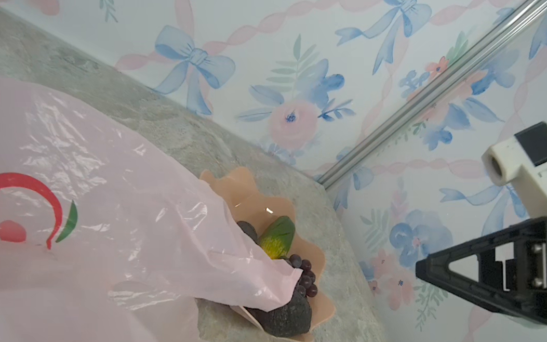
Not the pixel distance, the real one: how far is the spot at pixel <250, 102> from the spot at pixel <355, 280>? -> 42.8 centimetres.
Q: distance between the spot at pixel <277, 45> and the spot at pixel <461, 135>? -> 48.1 centimetres.
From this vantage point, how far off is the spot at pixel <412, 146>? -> 89.9 centimetres.
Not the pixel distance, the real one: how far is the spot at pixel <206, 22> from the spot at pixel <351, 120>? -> 42.4 centimetres.
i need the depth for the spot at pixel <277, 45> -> 67.6 centimetres.
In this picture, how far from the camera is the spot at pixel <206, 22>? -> 60.3 centimetres.
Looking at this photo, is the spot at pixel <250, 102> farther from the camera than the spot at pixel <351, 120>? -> No.
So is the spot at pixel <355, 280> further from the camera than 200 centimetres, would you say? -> No.
